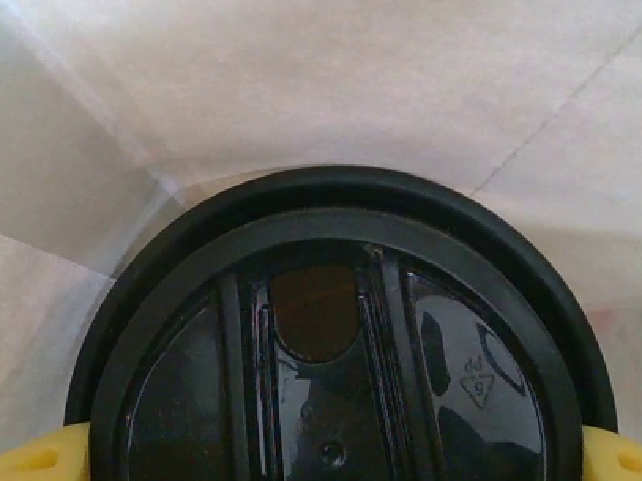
Q: Now find how far the point at (112, 350) is from the takeout coffee @ (335, 396).
A: 36 millimeters
Q: Estimate how far from the lens the takeout coffee @ (335, 396) is.
A: 90 millimeters
Q: What's the depth to the point at (513, 295)?
A: 90 millimeters
Q: Not the pixel distance, the real one: how far is the point at (513, 295) from the point at (535, 292)?
A: 10 millimeters
Q: What depth does the camera see the point at (483, 366) at?
A: 90 millimeters
Q: Work out how far the point at (494, 319) is from the camera's viewpoint.
A: 90 millimeters
